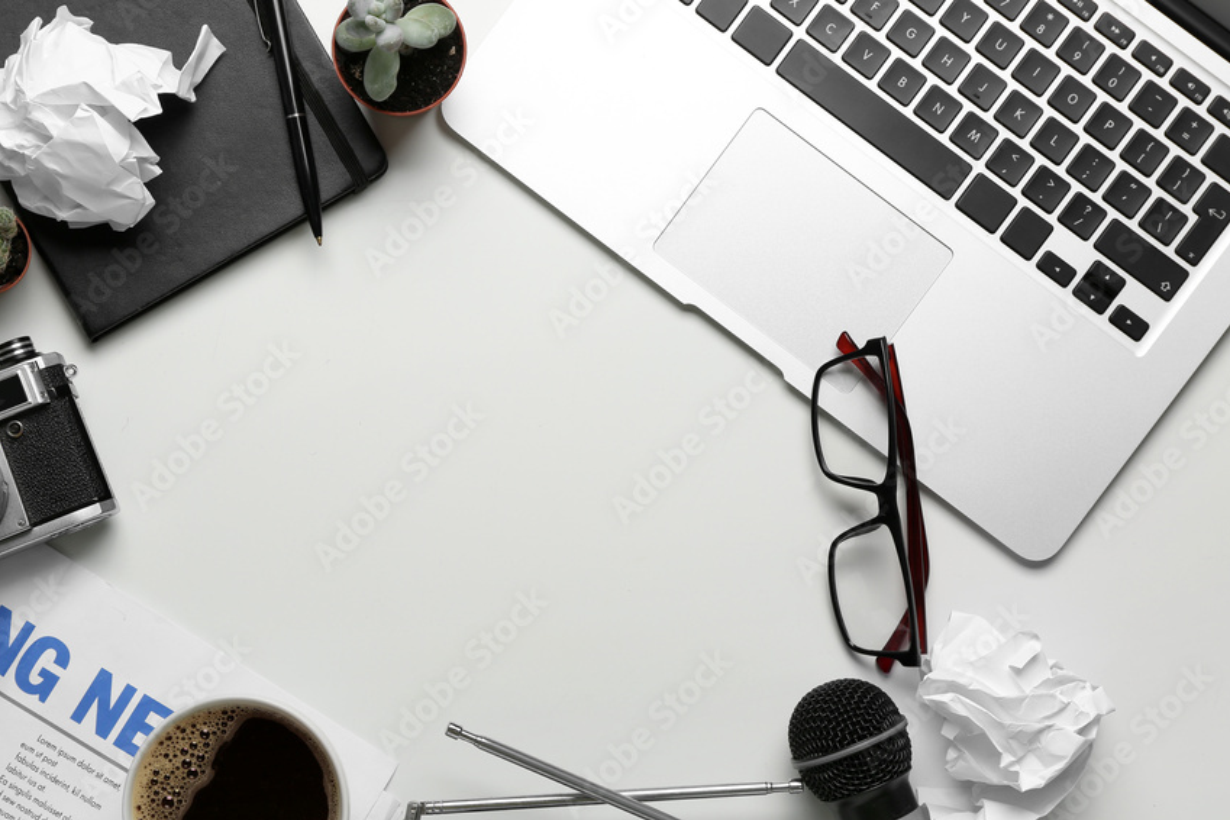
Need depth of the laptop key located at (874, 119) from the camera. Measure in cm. about 47.2 centimeters
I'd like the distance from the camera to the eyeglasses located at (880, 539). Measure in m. about 0.496 meters
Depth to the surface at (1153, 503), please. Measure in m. about 0.494 meters
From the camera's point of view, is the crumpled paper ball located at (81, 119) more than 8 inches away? yep
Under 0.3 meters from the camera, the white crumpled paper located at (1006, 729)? nope
